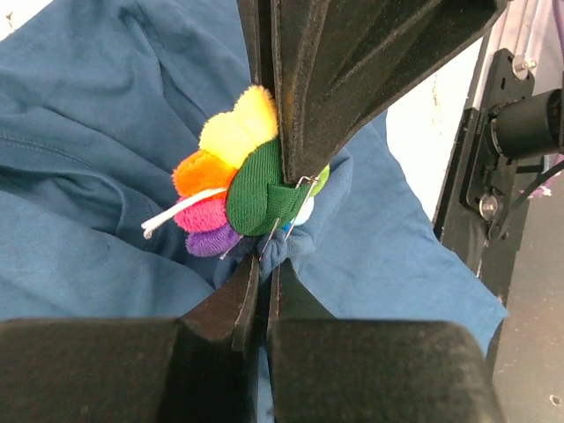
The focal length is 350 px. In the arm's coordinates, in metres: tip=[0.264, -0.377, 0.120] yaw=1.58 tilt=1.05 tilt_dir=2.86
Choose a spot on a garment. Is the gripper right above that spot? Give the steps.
Garment: at (88, 132)
Going straight down, the gripper lands at: (216, 257)
Offset right in the image ≈ -0.077 m
Offset up in the image ≈ 0.072 m
Image right, in the arm's axes = (cos(yaw), sin(yaw)) = (cos(1.58), sin(1.58)) = (-0.009, 1.000)
Image up, in the arm's axes = (-sin(yaw), cos(yaw)) = (-1.000, -0.009)
Move = offset right · image right + offset up · image up = -0.077 · (-0.009, 1.000) + 0.072 · (-1.000, -0.009) = (-0.071, -0.078) m
Target = tip + move = (0.264, -0.377) + (-0.071, -0.078) = (0.193, -0.455) m
Length of the move = √((-0.071)² + (-0.078)²) = 0.105 m
Lined up (within 0.02 m)? 0.105 ≥ 0.02, so no
